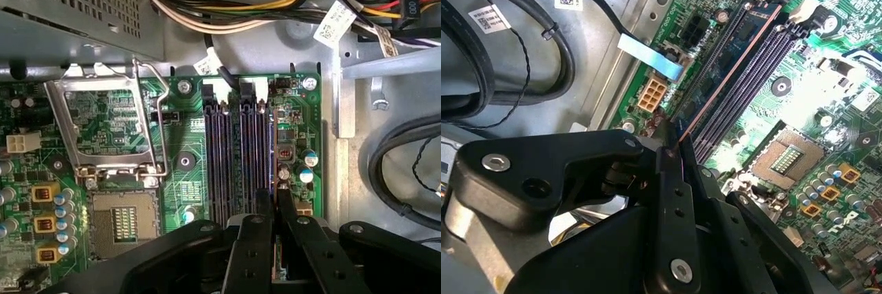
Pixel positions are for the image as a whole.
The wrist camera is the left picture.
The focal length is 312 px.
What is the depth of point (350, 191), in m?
0.201
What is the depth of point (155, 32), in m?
0.171
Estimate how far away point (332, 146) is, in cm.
19.5
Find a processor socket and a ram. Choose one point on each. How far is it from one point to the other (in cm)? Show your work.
Processor socket: pixel (122, 220), depth ≈ 18.5 cm
Ram: pixel (273, 157), depth ≈ 17.7 cm
Gap across the image ≈ 9.8 cm
Depth gap = 18.5 − 17.7 = 0.8 cm
Distance = √(gap across the image² + depth gap²) = √(9.8² + 0.8²) = 9.8 cm
